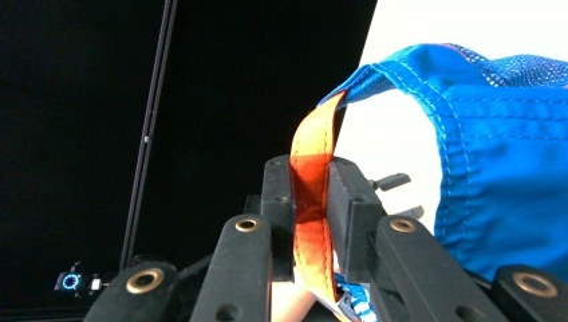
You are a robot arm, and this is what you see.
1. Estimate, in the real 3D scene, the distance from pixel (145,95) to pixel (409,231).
110.4cm
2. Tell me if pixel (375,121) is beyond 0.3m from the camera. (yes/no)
Yes
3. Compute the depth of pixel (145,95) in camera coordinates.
101.6cm
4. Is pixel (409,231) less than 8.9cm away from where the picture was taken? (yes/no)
Yes
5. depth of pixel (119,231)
112.0cm
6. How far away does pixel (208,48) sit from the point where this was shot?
105.9cm
